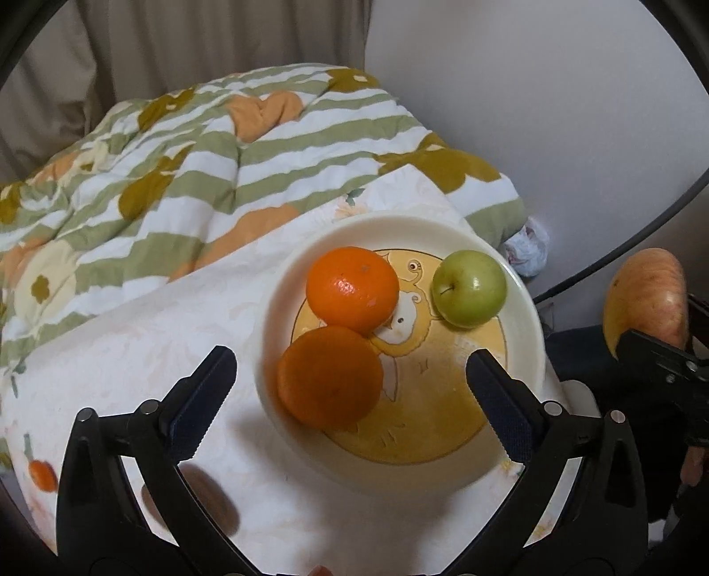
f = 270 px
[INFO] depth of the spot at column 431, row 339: 18.9 centimetres
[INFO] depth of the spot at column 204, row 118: 60.1 centimetres
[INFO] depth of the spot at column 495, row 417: 7.6 centimetres
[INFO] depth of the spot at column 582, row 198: 45.3 centimetres
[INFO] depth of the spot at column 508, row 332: 18.9 centimetres
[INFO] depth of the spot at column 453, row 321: 17.8 centimetres
